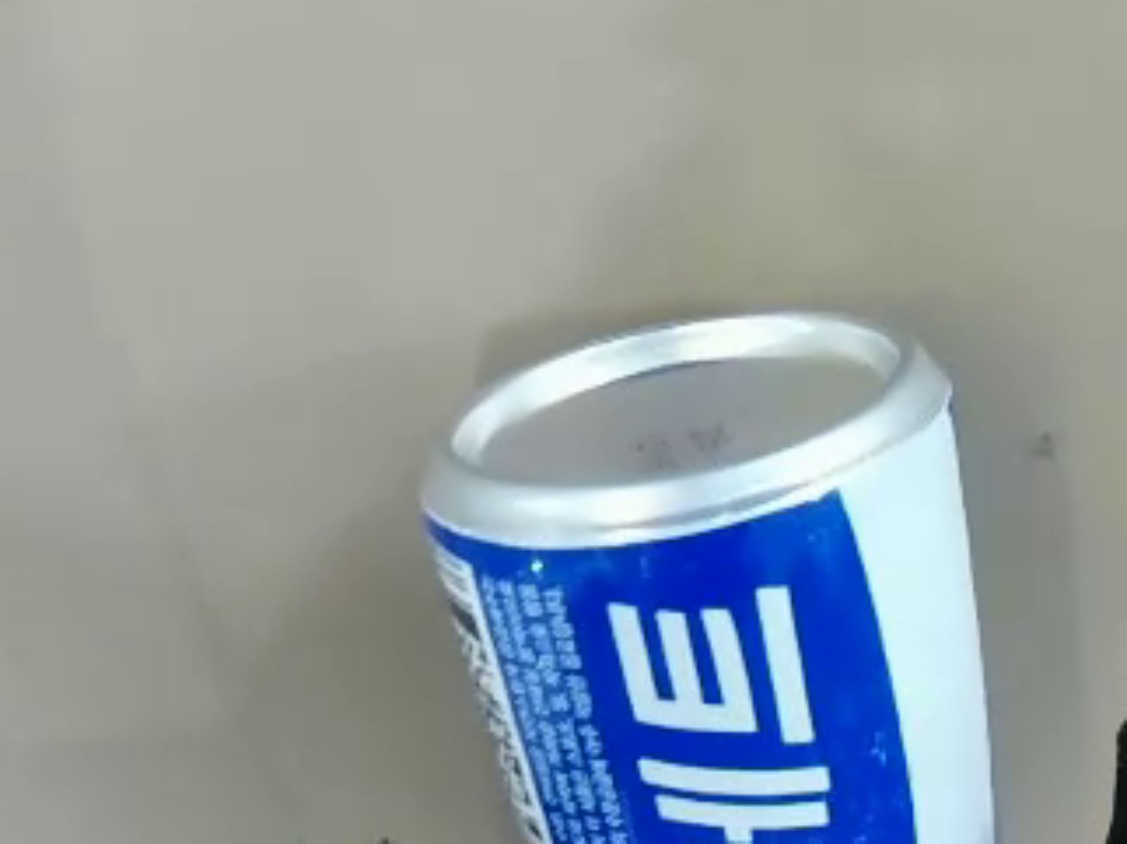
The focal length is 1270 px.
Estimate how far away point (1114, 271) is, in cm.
14.1
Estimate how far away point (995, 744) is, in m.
0.16
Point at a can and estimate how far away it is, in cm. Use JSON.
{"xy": [701, 537], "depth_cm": 10.0}
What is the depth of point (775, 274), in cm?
14.1
